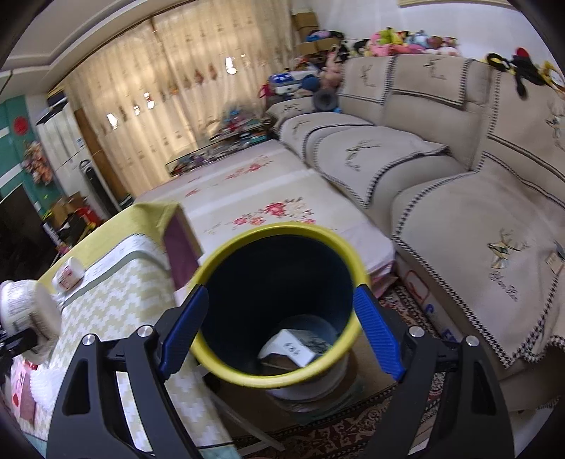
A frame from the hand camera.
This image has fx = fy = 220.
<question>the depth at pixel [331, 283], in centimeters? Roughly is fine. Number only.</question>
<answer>32</answer>
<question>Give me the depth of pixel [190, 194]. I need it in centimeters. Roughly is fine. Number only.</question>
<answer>177</answer>
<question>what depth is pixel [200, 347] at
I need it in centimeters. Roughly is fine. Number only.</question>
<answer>21</answer>
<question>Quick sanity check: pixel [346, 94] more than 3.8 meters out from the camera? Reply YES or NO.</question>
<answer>NO</answer>
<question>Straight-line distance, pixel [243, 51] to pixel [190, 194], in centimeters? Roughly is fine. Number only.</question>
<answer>189</answer>
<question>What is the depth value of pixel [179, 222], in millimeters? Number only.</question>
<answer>541</answer>
